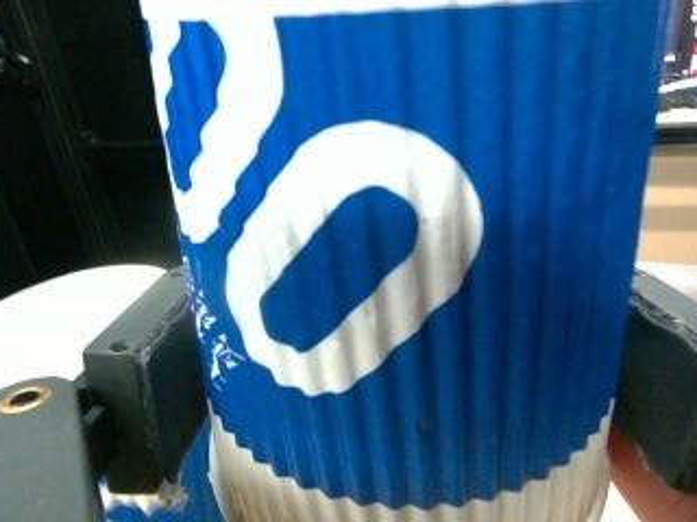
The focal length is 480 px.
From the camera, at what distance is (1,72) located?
3.549 ft

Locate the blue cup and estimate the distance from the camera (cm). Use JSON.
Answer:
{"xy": [423, 249], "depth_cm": 4.9}

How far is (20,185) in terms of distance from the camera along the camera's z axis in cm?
118.9

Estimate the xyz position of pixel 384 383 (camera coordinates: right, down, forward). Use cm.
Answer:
(0.4, 1.4, 5.5)

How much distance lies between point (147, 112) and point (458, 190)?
1330 mm

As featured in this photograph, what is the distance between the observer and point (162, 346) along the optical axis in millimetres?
72

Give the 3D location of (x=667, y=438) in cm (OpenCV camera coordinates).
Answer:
(4.9, 2.7, 7.1)

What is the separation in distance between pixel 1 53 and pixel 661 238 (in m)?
1.746

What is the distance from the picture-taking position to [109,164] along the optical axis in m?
1.298

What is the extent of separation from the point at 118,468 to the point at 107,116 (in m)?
1.368

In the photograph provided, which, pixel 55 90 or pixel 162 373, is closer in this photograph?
pixel 162 373

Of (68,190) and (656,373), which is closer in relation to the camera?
(656,373)

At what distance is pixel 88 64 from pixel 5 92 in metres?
0.196

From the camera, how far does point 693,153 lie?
47.81 inches

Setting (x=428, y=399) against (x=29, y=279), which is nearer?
(x=428, y=399)

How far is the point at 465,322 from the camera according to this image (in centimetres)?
5.2

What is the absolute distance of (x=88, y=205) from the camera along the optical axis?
1.288m

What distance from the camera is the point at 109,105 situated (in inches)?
48.05
